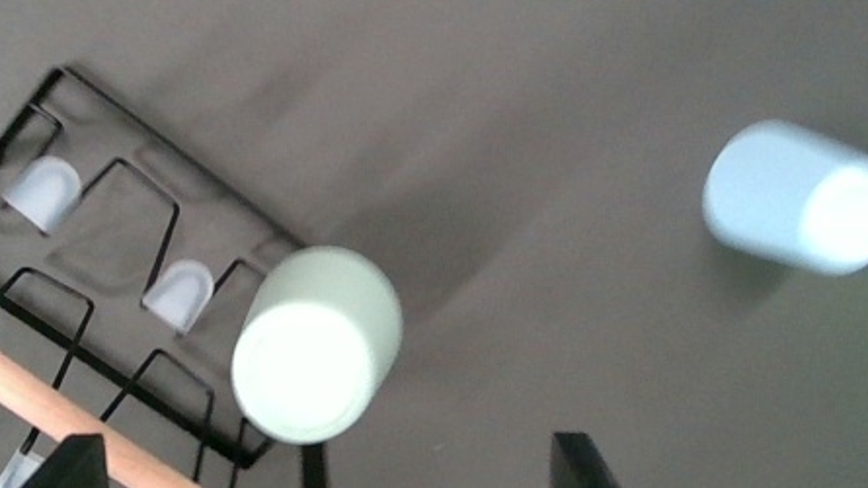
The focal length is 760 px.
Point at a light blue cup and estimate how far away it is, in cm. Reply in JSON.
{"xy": [804, 200], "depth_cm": 39.6}
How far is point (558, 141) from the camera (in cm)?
45.2
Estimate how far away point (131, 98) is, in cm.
41.6
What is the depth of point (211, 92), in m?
0.42
